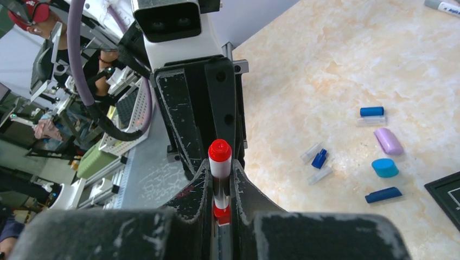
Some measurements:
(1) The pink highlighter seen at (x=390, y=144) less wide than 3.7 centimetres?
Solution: yes
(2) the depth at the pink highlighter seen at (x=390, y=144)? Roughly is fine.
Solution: 32 centimetres
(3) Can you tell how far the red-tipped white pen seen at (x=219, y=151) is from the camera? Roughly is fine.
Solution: 10 centimetres
